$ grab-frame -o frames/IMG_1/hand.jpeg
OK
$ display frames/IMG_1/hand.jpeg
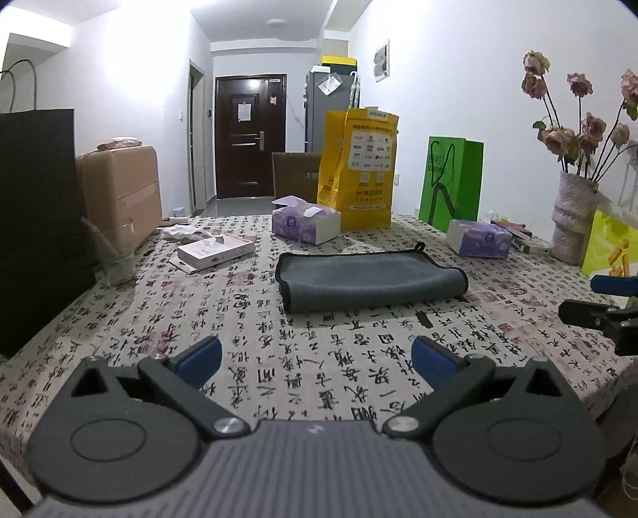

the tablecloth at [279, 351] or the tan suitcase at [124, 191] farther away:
the tan suitcase
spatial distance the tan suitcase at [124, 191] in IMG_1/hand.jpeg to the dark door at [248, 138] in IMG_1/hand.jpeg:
435.8 centimetres
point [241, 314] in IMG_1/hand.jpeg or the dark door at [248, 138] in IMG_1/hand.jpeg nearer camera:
point [241, 314] in IMG_1/hand.jpeg
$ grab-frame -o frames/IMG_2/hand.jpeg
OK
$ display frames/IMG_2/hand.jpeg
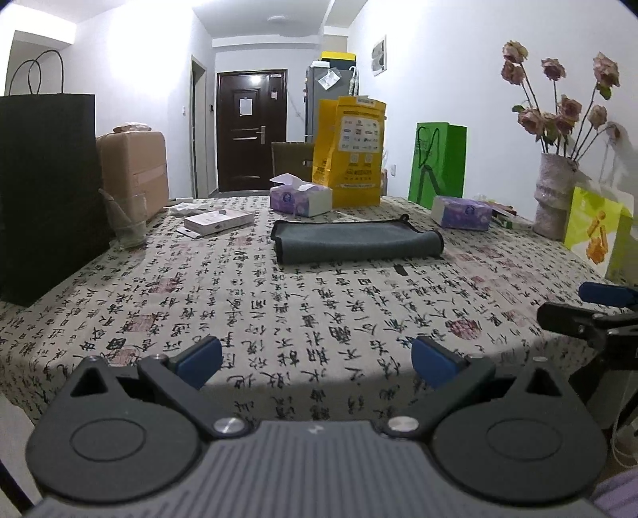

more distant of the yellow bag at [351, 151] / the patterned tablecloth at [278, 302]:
the yellow bag
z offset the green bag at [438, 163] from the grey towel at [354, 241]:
28.7 centimetres
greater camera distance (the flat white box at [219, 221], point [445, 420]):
the flat white box at [219, 221]
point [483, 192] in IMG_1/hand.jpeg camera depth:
115.3 centimetres
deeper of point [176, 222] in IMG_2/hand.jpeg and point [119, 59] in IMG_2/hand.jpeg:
point [119, 59] in IMG_2/hand.jpeg
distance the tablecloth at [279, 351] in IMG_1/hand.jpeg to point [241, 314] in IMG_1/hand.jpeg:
9.5 centimetres
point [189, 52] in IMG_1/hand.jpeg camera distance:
268.0 centimetres
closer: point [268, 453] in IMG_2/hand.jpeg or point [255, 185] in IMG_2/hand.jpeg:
point [268, 453] in IMG_2/hand.jpeg
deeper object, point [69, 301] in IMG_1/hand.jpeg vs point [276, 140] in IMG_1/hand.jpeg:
point [276, 140] in IMG_1/hand.jpeg
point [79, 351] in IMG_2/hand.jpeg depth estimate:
23.5 centimetres
